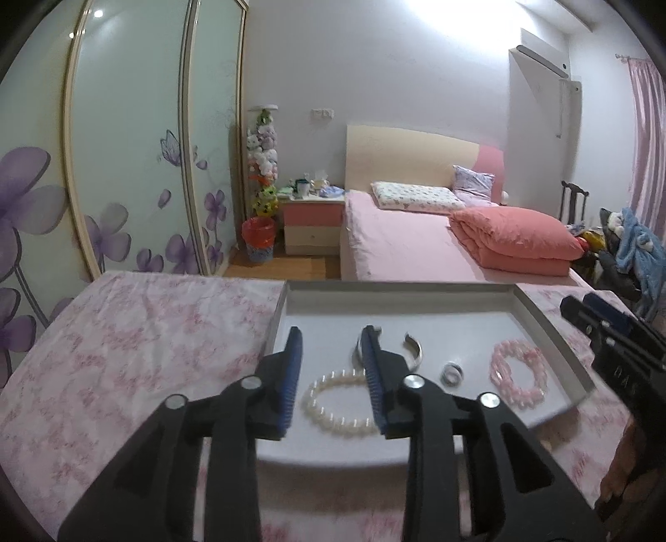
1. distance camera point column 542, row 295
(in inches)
Estimated at 13.2 inches.
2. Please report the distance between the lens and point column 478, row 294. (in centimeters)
About 30.3 centimeters.
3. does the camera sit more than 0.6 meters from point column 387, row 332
No.
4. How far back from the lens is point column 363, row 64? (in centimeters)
It's 152.5 centimeters away.
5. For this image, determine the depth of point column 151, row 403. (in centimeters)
It's 16.5 centimeters away.
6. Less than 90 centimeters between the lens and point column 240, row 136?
No.
